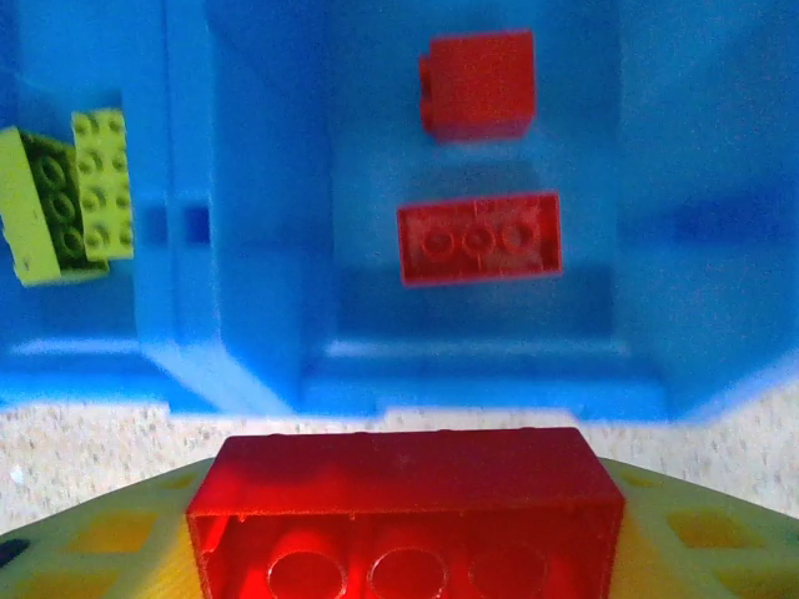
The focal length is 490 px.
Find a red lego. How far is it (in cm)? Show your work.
Location: (445, 514)
Edges: (187, 514), (621, 514)
Apparent span = 621 − 187 = 434 px
True span ≈ 6.4 cm
Distance from the camera = focal length × true span ÷ apparent span = 490 × 6.4 ÷ 434 = 7.2 cm
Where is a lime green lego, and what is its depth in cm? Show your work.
Location: (104, 181)
Edges: (97, 111), (110, 259)
Apparent span = √((110 − 97)² + (259 − 111)²) = 149 px
True span ≈ 6.4 cm
Distance from the camera = focal length × true span ÷ apparent span = 490 × 6.4 ÷ 149 = 21.0 cm
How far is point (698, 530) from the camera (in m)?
0.066
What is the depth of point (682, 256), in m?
0.155
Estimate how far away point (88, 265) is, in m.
0.225
